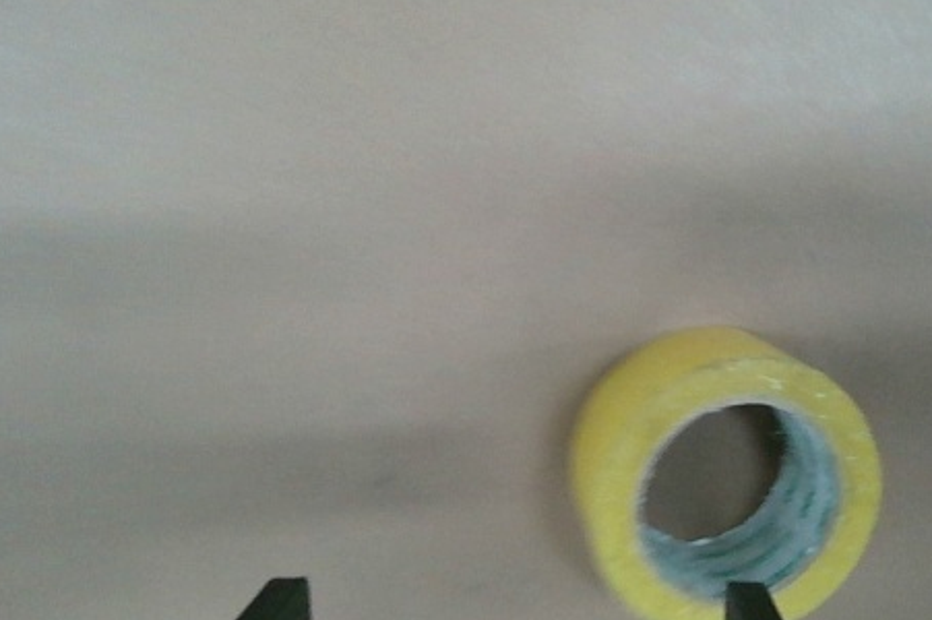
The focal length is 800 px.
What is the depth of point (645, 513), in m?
0.328
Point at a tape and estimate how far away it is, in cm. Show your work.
Position in the image: (800, 542)
Opposite edges: (581, 515), (872, 442)
Apparent size = sqrt((872 - 581)**2 + (515 - 442)**2) = 300 px
Physical size ~ 11.0 cm
Depth = focal length * physical size / apparent size = 800 * 11.0 / 300 = 29.3 cm
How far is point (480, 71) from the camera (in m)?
0.285
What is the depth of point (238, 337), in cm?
29.2
